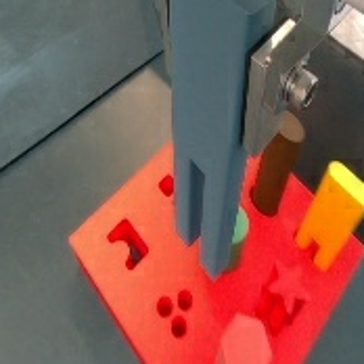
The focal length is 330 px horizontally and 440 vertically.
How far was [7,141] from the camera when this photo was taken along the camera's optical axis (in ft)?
1.470

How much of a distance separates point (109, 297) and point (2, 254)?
0.524 ft

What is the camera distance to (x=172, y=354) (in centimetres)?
30.7

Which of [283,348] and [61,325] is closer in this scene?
[283,348]

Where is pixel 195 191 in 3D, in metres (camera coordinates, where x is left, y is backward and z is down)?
(-0.008, -0.189, 0.004)

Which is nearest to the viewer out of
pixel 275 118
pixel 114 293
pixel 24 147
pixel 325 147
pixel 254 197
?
pixel 275 118

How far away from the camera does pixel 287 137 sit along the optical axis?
0.933 feet

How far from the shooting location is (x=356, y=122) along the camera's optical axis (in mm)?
359

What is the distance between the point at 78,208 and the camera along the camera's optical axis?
42.8 centimetres

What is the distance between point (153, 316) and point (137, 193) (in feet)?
0.352

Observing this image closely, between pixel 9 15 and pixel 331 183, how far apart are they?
0.434 m

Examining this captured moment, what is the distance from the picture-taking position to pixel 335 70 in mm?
357

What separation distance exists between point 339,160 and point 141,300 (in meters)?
0.265

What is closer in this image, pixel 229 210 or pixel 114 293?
pixel 229 210

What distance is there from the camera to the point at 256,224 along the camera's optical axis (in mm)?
361

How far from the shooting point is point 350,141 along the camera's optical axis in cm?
37.2

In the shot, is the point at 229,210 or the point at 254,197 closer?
the point at 229,210

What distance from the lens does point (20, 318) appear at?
14.59 inches

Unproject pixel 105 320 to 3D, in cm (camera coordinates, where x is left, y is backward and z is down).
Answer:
(8.3, -36.9, 11.4)

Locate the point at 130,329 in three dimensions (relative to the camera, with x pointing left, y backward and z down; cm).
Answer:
(4.8, -31.6, 10.4)

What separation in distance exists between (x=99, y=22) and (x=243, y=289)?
0.368 m

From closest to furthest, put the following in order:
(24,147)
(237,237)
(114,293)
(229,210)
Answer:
1. (229,210)
2. (237,237)
3. (114,293)
4. (24,147)

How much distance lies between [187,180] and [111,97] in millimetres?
360
